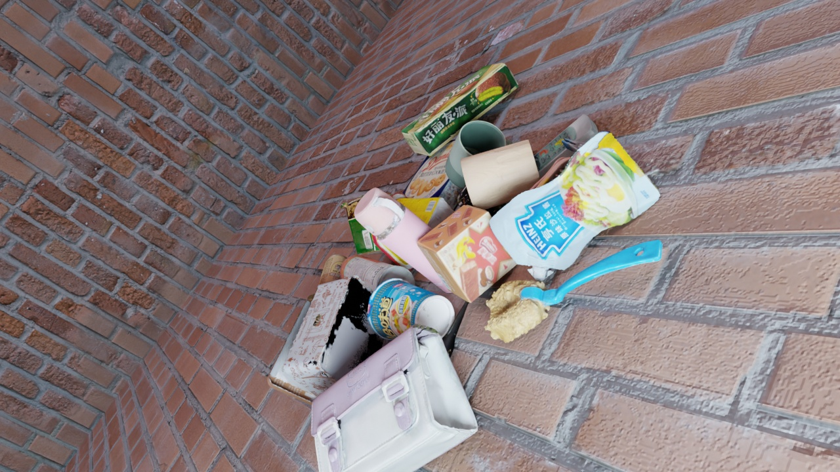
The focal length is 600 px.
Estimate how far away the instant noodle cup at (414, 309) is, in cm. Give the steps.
Edge pixels: (366, 313), (455, 313)
Actual size across the line of sight ≈ 13.1 cm
Size in pixels = 455 - 366 = 89 px
Depth = focal length · actual size / size in pixels = 600 · 13.1 / 89 = 88.3 cm
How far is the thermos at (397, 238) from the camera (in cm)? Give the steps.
Edge pixels: (354, 216), (449, 288)
Actual size across the line of sight ≈ 18.0 cm
Size in pixels = √((449 - 354)² + (288 - 216)²) = 119 px
Depth = focal length · actual size / size in pixels = 600 · 18.0 / 119 = 90.8 cm
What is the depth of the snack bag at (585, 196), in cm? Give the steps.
Edge pixels: (511, 257), (634, 162)
Actual size across the line of sight ≈ 19.2 cm
Size in pixels = √((634 - 511)² + (257 - 162)²) = 155 px
Depth = focal length · actual size / size in pixels = 600 · 19.2 / 155 = 74.3 cm
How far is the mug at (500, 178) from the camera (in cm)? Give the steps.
Edge pixels: (465, 187), (537, 166)
Actual size across the line of sight ≈ 11.2 cm
Size in pixels = √((537 - 465)² + (187 - 166)²) = 75 px
Depth = focal length · actual size / size in pixels = 600 · 11.2 / 75 = 89.6 cm
